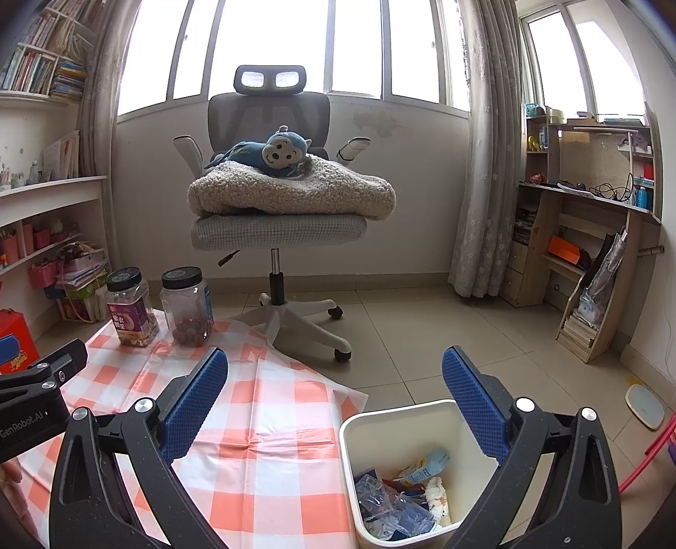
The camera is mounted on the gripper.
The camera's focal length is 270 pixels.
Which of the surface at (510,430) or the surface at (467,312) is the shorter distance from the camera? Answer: surface at (510,430)
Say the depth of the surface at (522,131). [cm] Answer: 126.2
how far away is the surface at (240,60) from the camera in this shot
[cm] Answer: 100.7
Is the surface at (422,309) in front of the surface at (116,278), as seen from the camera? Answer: no
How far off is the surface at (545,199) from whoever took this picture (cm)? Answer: 108.9
